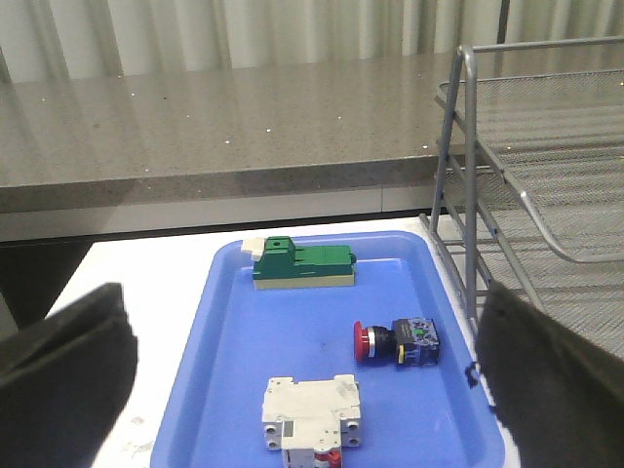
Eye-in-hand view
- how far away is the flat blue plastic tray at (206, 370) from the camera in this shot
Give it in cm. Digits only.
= 44.5
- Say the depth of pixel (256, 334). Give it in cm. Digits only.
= 49.5
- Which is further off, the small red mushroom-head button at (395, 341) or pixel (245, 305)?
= pixel (245, 305)
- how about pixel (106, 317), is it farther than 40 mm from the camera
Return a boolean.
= True
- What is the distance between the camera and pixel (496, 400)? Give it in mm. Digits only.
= 94
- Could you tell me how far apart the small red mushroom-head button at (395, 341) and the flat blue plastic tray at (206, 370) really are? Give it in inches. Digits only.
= 7.0
